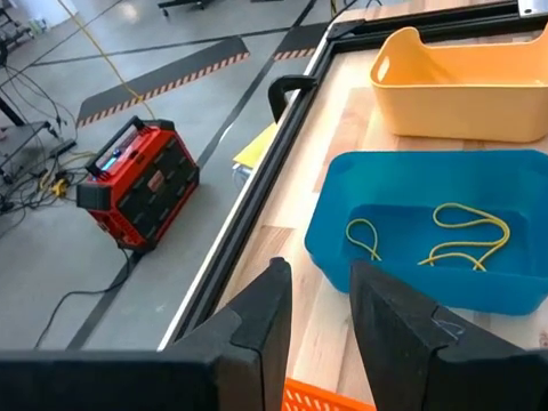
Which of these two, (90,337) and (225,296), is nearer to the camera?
(225,296)

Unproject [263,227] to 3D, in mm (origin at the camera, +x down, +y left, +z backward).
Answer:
(25, 12, -423)

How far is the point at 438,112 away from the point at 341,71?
248 mm

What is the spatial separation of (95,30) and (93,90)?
6.541 feet

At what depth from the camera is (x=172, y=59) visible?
3.295 metres

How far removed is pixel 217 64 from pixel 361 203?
2.834 metres

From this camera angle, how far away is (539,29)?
518 millimetres

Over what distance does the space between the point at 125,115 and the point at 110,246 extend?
4.405 ft

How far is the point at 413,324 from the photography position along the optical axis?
0.214 feet

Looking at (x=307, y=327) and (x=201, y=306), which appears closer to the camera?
(x=307, y=327)

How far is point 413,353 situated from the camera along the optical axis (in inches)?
2.49

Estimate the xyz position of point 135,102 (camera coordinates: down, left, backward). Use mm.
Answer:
(-806, 1079, -2926)

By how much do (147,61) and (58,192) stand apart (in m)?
1.717

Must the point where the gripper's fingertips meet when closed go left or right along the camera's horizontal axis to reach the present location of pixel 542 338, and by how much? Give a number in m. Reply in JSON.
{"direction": "right", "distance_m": 0.183}

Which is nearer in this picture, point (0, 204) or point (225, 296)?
point (225, 296)

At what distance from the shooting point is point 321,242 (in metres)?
0.331

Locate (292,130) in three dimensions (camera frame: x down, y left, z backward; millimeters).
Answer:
(-103, -27, -512)

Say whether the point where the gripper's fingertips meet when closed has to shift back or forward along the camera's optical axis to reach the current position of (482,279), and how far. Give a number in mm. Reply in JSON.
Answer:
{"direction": "forward", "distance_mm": 136}

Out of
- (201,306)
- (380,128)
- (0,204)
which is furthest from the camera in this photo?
(0,204)

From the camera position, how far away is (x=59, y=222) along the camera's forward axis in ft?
6.997

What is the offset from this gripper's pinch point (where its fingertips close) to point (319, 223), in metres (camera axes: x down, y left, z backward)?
(-0.004, -0.026, -0.218)

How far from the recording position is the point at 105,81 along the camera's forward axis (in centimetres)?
343.5

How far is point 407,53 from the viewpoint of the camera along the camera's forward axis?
48.2 cm

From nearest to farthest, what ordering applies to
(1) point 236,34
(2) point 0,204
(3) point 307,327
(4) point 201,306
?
1. (3) point 307,327
2. (4) point 201,306
3. (2) point 0,204
4. (1) point 236,34

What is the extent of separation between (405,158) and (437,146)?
110 mm

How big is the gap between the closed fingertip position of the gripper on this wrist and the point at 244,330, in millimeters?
49

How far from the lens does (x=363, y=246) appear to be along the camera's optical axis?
0.357m
